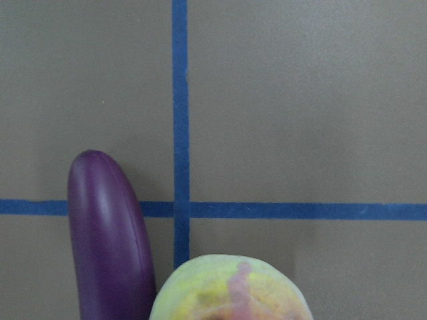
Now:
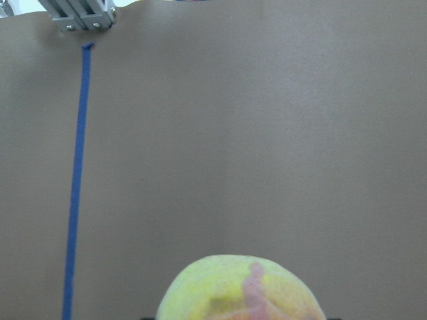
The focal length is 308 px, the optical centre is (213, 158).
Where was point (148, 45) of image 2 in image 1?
out of view
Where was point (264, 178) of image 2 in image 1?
out of view
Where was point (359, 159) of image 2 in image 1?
out of view
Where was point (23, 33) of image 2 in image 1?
out of view
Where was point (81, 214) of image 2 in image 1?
out of view
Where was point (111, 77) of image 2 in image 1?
out of view
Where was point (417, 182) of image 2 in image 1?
out of view
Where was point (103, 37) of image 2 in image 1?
out of view
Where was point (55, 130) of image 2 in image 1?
out of view
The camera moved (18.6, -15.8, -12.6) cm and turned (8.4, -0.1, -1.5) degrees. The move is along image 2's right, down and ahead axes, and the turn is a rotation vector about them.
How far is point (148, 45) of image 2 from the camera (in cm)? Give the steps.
Same point in image 1: out of view, so can't triangulate
Depth ≈ 37.2 cm
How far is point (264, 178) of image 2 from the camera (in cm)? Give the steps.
Same point in image 1: out of view, so can't triangulate
Depth ≈ 33.1 cm
